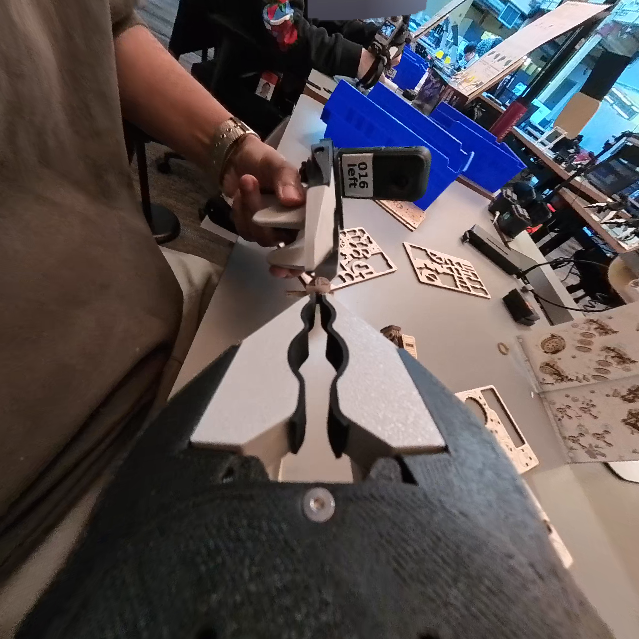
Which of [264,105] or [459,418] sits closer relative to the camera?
[459,418]

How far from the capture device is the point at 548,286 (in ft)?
2.064

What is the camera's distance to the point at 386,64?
87.4 centimetres

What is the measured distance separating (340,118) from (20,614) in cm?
69.9

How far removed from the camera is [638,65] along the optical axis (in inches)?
178.22

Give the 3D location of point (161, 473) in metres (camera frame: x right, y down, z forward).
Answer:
(-0.034, 0.033, 0.058)

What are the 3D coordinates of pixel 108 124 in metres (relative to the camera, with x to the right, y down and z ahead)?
(-0.168, -0.155, 0.214)

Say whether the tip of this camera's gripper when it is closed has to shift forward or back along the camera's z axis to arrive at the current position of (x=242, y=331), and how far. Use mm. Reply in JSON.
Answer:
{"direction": "forward", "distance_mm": 87}

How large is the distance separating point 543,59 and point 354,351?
23.848 ft

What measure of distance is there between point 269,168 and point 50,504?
270 mm

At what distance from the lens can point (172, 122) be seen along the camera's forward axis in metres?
0.264

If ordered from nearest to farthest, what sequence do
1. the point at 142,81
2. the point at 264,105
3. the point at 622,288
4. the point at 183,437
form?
the point at 183,437 < the point at 142,81 < the point at 622,288 < the point at 264,105

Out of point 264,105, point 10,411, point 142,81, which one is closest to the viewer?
point 10,411

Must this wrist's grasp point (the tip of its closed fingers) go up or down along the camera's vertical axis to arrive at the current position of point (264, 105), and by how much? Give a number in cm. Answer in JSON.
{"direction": "up", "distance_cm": 79.5}

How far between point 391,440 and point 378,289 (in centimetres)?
30.6

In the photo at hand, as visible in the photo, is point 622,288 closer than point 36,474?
No

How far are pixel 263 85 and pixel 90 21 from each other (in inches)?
40.46

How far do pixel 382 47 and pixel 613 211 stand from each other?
178.3 cm

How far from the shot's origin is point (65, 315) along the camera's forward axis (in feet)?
0.547

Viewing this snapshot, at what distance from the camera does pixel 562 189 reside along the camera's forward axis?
6.009 ft

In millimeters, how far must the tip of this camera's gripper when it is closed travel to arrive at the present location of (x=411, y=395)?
88

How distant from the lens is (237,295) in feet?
0.852

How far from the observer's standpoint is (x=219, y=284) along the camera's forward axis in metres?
0.257

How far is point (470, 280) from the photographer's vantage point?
0.482 metres

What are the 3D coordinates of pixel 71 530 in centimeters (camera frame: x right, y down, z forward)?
(-15.3, 13.0, 16.6)

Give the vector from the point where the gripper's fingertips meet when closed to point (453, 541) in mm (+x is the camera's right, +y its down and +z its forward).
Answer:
(23, 52, -107)

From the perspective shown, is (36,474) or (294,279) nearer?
(36,474)
